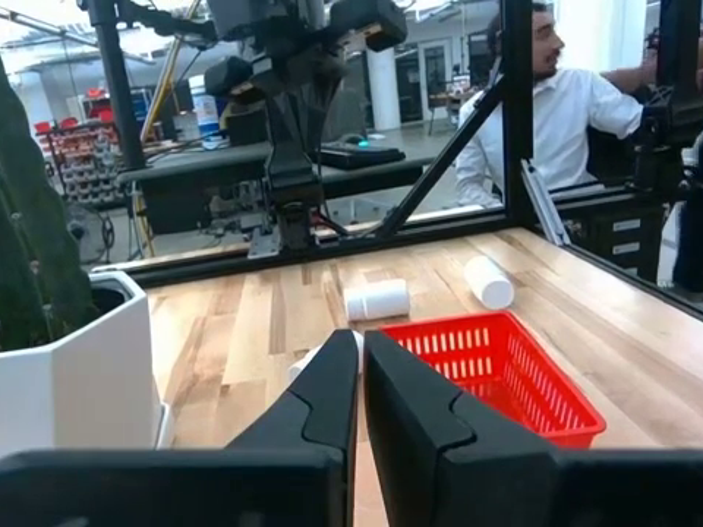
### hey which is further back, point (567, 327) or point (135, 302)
point (567, 327)

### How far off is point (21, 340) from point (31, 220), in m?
approximately 0.080 m

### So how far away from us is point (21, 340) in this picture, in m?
approximately 0.292 m

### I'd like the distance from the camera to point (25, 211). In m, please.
approximately 0.277 m

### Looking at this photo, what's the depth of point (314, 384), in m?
approximately 0.076 m

